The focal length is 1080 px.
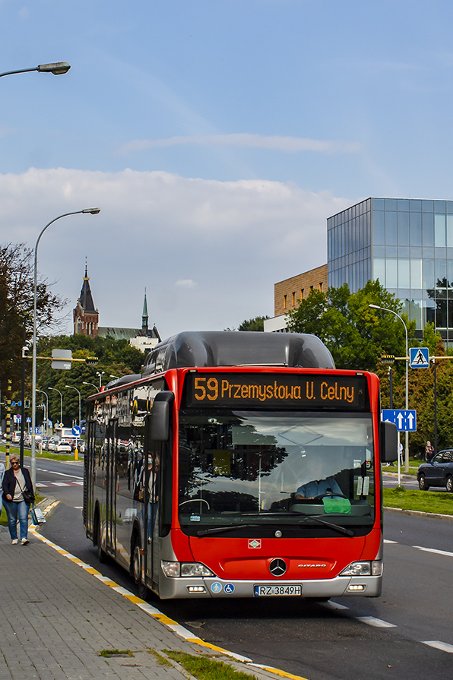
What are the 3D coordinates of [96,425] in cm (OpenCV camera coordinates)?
(-215, 142, 1780)

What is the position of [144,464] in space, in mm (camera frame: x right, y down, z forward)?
(-923, 1407, 12207)

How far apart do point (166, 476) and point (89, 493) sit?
8344 millimetres

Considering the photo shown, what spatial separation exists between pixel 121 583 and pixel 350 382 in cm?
478

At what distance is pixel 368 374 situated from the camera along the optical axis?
37.1 feet

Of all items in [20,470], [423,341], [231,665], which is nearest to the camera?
[231,665]

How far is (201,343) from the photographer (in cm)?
1227

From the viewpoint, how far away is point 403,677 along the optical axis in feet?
27.8

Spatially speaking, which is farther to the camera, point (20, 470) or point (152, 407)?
point (20, 470)

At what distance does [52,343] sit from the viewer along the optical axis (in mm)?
58463

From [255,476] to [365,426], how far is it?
51.2 inches

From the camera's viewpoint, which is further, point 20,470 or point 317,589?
point 20,470

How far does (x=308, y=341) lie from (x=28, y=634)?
476 cm

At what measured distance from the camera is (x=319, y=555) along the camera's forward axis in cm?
1101

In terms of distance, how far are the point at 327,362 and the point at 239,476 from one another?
2.07 meters

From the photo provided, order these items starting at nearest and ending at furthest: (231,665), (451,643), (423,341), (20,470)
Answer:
(231,665) → (451,643) → (20,470) → (423,341)

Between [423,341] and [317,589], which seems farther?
[423,341]

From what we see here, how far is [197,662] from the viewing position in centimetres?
812

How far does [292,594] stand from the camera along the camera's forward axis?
10.9 meters

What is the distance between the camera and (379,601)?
42.5 feet

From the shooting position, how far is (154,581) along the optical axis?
37.4 ft

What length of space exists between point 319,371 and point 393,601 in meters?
3.35

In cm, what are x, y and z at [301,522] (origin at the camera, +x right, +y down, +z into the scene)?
(76, 185, 1096)
